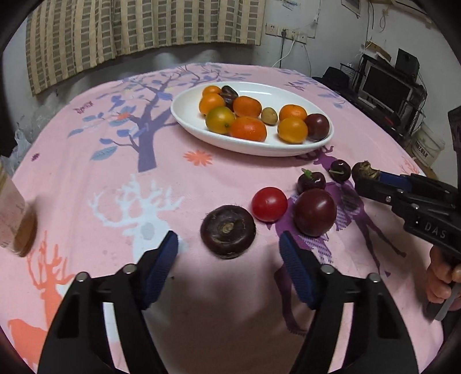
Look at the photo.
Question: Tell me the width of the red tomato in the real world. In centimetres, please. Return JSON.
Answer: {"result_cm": 2.9}

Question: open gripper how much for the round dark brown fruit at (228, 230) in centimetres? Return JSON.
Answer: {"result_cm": 4.1}

